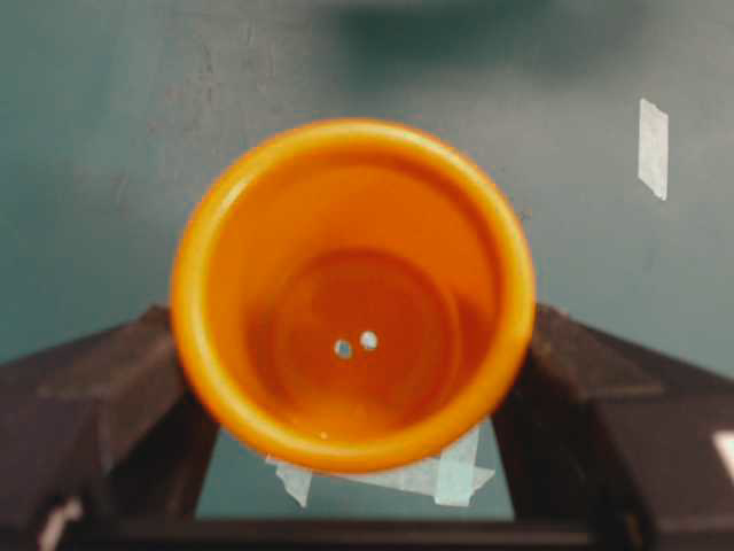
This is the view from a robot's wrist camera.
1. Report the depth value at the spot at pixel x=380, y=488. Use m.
0.242 m.
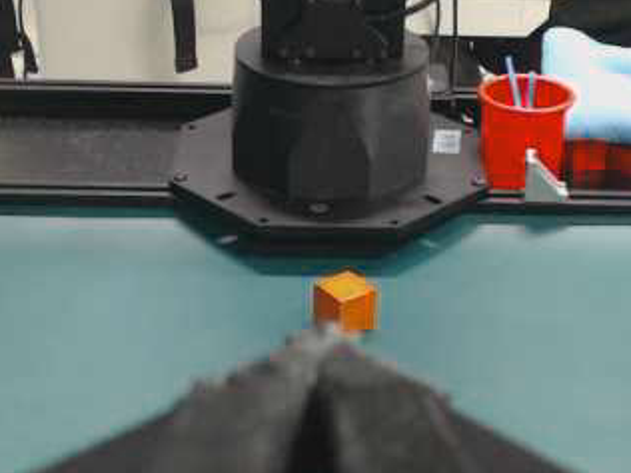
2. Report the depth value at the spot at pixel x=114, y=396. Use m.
0.643 m.
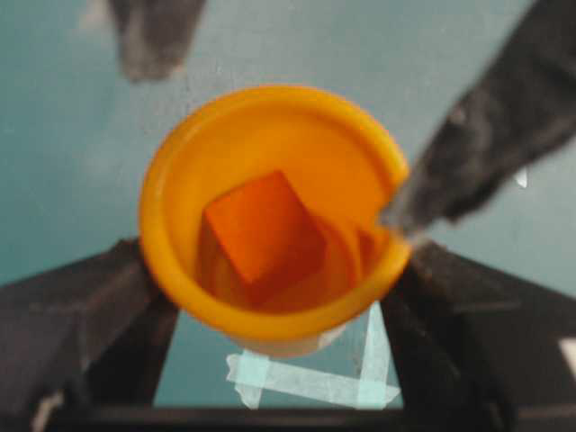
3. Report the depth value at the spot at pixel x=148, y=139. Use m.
0.293 m.
